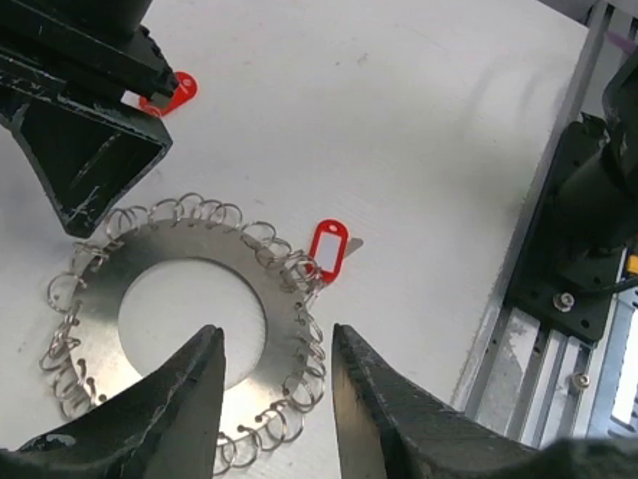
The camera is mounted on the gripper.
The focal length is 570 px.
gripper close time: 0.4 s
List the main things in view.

There's a flat metal ring with wire loops, red tags, black gripper parts, a white table and a metal frame with a black mount.

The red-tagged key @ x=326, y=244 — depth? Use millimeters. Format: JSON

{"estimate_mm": 379}

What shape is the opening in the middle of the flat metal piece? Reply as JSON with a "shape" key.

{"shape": "round"}

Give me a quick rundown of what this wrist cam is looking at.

The camera looks down at a white tabletop with a flat metal ring that has lots of small wire loops around its outer edge, and red tags nearby. Dark gripper fingers are at the bottom, and another black gripper-like part reaches in from the upper left. On the right there's a metal frame rail with a black bracket bolted to it.

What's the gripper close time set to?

The gripper close time is 0.4 s.

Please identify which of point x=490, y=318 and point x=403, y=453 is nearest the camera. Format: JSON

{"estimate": "point x=403, y=453"}

